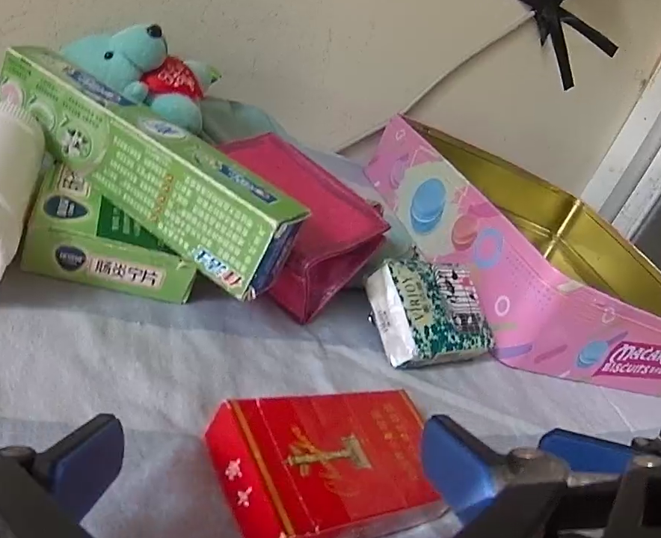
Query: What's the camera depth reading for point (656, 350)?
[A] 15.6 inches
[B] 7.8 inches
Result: A
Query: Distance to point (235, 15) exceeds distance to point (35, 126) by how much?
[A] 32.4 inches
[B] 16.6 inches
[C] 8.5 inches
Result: C
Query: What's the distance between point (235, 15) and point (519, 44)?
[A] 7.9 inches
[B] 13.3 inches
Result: B
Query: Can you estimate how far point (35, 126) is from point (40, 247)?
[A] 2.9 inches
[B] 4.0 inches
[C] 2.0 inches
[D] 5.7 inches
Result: A
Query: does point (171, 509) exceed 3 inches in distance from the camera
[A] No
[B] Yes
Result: B
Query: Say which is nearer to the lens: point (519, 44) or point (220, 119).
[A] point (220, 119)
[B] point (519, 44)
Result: A
